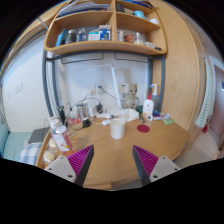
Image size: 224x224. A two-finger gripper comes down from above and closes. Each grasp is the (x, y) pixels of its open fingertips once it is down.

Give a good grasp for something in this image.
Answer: [[109, 126], [126, 126]]

